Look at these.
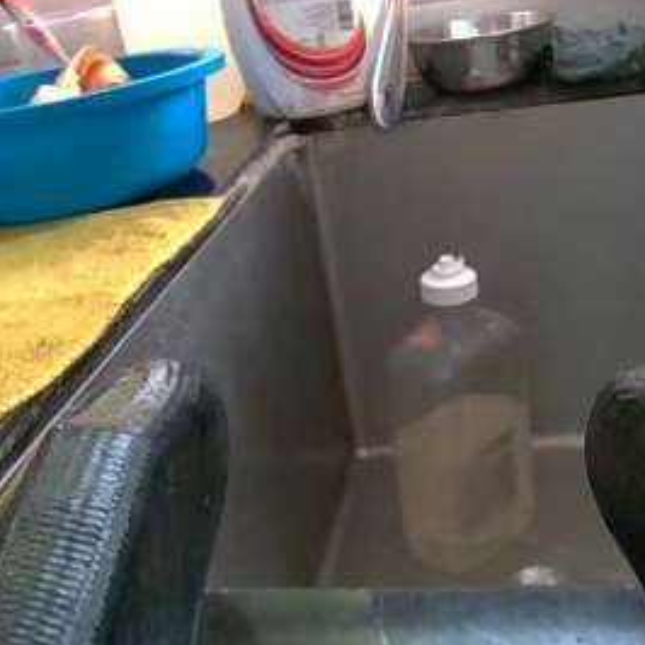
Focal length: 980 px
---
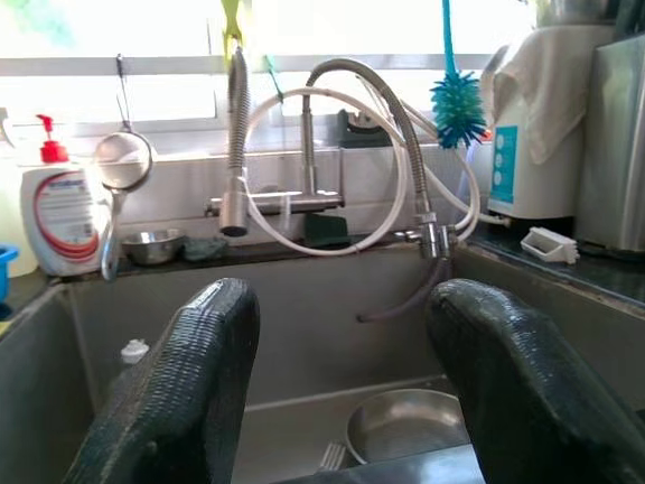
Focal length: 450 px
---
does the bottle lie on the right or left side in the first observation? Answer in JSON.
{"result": "right"}
